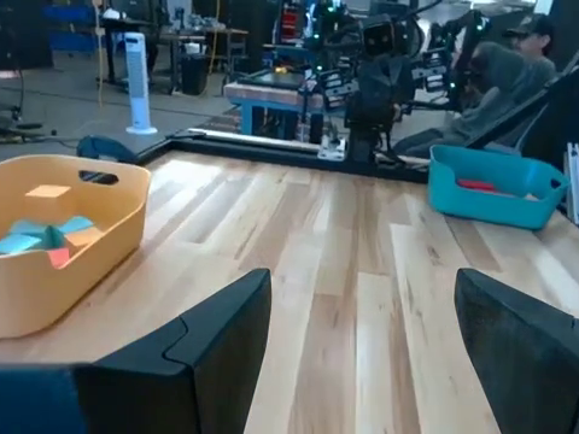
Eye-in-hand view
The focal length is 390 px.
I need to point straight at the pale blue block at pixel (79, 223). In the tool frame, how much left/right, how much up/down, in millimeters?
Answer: left 262 mm / down 79 mm
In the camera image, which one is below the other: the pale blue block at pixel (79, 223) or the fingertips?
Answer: the fingertips
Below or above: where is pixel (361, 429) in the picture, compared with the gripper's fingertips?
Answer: below
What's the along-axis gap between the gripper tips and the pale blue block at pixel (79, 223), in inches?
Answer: 10.3 in
